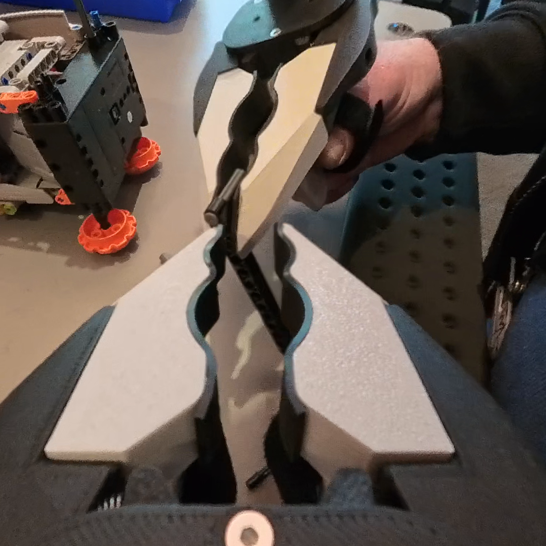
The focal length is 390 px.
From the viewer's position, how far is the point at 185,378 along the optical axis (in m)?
0.075

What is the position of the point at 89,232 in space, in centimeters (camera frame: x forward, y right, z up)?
(26.3, -12.9, 2.9)

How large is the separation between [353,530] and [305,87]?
161 millimetres

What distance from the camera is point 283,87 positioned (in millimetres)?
172

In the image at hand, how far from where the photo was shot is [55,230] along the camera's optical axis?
27.2 centimetres

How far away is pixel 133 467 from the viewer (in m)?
0.061

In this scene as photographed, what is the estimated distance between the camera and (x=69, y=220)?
0.914 ft

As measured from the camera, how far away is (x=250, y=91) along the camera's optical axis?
181mm

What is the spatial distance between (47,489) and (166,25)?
525 millimetres

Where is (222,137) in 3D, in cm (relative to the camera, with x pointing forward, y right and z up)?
(17.4, -2.4, 6.2)

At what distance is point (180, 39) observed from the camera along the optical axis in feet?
1.438

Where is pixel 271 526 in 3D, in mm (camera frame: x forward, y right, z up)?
(51, 0, -33)

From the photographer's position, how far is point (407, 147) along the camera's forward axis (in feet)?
0.848

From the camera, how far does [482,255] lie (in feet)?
0.989
